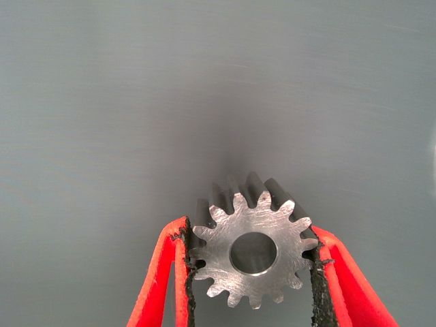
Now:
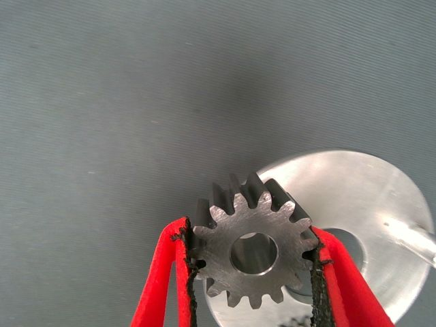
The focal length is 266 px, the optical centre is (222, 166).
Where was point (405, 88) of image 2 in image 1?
out of view
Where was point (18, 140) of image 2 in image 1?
out of view
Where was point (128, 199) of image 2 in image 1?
[422, 14]
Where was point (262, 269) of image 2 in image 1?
moved
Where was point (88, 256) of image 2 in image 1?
[361, 49]
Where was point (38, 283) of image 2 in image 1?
[309, 52]
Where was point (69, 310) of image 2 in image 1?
[315, 92]
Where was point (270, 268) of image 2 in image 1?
moved
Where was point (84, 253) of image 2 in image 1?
[360, 44]
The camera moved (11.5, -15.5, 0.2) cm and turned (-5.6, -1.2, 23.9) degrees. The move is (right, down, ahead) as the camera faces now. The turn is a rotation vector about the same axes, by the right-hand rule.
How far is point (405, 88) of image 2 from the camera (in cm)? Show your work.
Match in image 1: out of view, so can't triangulate
Depth by eye ≈ 13.6 cm
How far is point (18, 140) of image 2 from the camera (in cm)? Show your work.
Match in image 1: out of view, so can't triangulate
Depth by eye ≈ 11.9 cm
